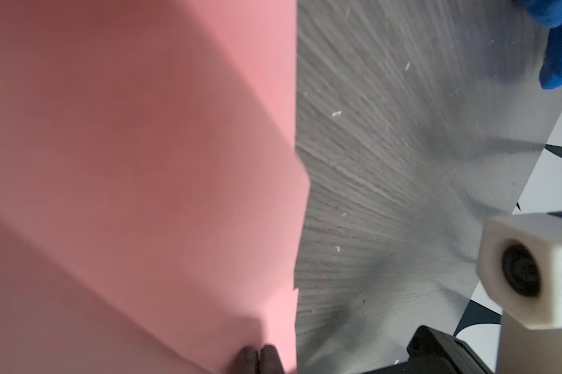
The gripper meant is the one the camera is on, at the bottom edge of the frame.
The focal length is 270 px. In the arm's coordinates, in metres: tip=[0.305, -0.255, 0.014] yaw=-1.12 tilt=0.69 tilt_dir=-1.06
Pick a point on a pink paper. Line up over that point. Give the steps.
Pink paper: pixel (32, 287)
Spot straight below the gripper: (244, 356)
Error right in the picture ≈ -0.046 m
Error up in the picture ≈ 0.054 m
Picture right, in the arm's axes = (cos(yaw), sin(yaw)) = (cos(-1.12), sin(-1.12)) = (0.436, -0.900)
Picture up, in the arm's axes = (-sin(yaw), cos(yaw)) = (0.900, 0.436)
Move = error right · picture right + error up · picture up = -0.046 · (0.436, -0.900) + 0.054 · (0.900, 0.436) = (0.029, 0.065) m
Target = tip + move = (0.305, -0.255) + (0.029, 0.065) = (0.334, -0.190) m
Distance to move = √(0.029² + 0.065²) = 0.071 m
Lined up to begin with (within 0.02 m)? 0.071 ≥ 0.02, so no
